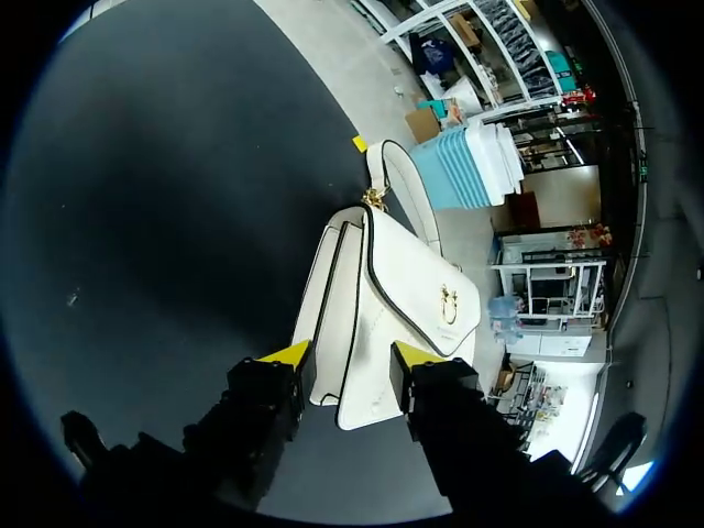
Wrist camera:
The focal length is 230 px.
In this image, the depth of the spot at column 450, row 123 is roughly 1484 millimetres.
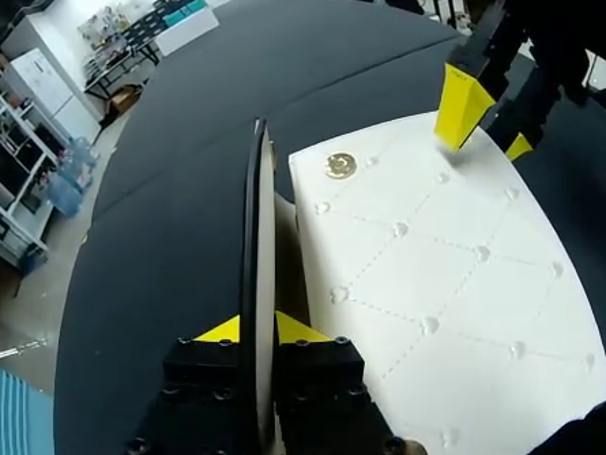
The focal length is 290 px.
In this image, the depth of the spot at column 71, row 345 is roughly 239 millimetres.
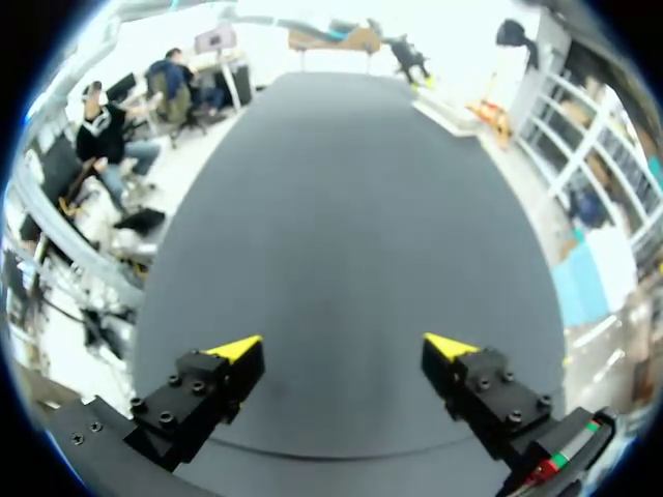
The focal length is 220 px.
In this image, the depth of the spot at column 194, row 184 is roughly 320 millimetres.
